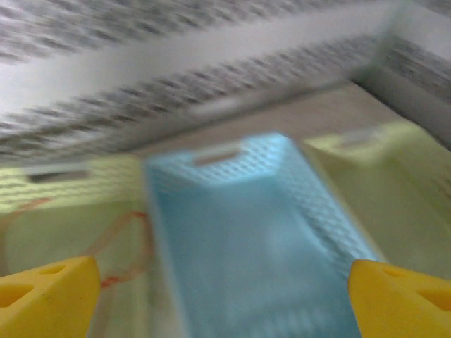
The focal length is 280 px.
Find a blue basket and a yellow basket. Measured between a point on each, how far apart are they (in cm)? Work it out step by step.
Blue basket: at (261, 246), depth: about 37.3 cm
Yellow basket: at (387, 172), depth: about 47.9 cm
Offset across the image: about 25.7 cm
Depth offset = 47.9 - 37.3 = 10.6 cm
Straight-line distance = sqrt(offset across the image^2 + depth offset^2) = sqrt(25.7^2 + 10.6^2) = 27.8 cm
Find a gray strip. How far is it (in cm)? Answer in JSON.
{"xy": [36, 129], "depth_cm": 39.0}
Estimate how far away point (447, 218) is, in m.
0.418
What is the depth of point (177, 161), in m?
0.365
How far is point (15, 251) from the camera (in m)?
0.342
